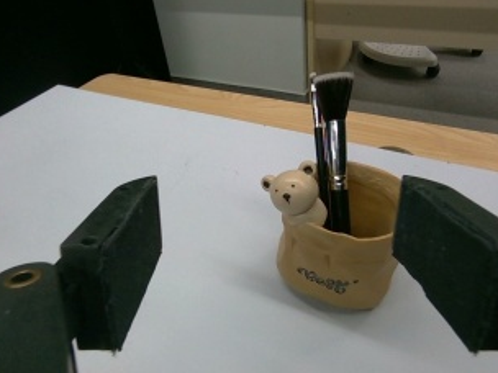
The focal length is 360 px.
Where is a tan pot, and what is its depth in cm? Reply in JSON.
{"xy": [338, 265], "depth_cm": 20.9}
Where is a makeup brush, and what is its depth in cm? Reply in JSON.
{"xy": [333, 82], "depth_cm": 22.8}
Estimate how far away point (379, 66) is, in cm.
183.0
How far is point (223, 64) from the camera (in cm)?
165.9
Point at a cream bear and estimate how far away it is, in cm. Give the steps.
Location: (292, 187)
Edges: (287, 170), (300, 222)
Apparent size = √((300 − 287)² + (222 − 170)²) = 54 px
Physical size ≈ 3.1 cm
Distance from the camera = focal length × physical size / apparent size = 360 × 3.1 / 54 = 20.7 cm
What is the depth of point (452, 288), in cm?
7.8
